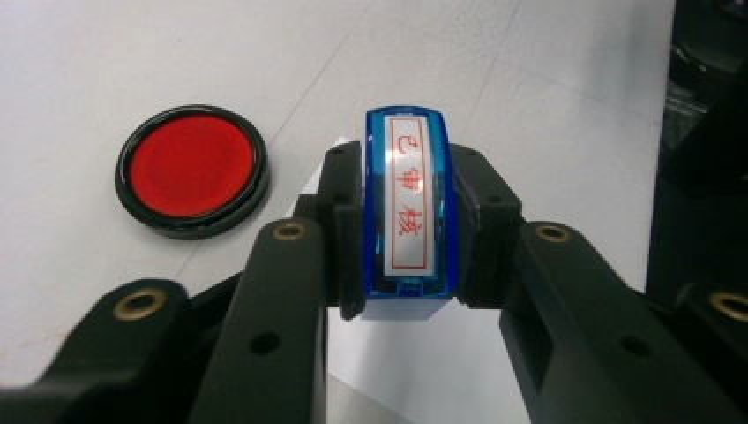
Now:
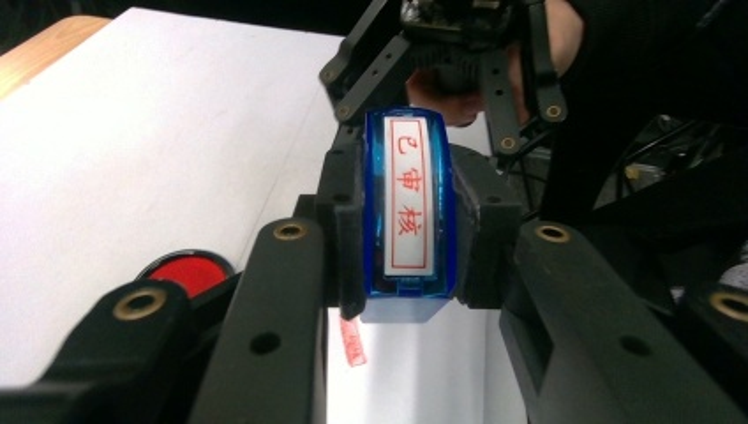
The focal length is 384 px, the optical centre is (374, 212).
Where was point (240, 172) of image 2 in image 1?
[299, 19]
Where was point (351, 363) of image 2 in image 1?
hidden
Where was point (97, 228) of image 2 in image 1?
[108, 56]
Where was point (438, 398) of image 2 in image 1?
[504, 388]
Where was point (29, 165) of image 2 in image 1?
out of view
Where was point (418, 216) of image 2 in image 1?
moved
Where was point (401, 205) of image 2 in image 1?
moved
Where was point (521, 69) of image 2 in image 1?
out of view
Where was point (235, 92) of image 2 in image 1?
out of view
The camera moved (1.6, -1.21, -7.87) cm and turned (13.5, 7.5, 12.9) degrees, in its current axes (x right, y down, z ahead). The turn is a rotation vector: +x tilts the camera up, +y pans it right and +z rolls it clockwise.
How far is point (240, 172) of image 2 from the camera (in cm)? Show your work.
Match in image 1: (299, 19)
Lens distortion: small
Without the rotation = (299, 19) rotated by (-13.5, -7.5, -12.9) degrees = (223, 142)
Parallax in y = 142 - 172 = -30 px
Pixels from centre = 142 - 212 = -70 px
Depth = (focal length * move down - pixels from centre * move ahead) / parallax = (384 * (-1.21) - (-70) * (-7.87)) / (-30) = (-464.64 - 550.9) / (-30) = -1015.54 / (-30) = 33.9 cm
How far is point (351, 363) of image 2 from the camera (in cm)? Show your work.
Match in image 1: hidden, so can't triangulate
Depth: about 23.5 cm
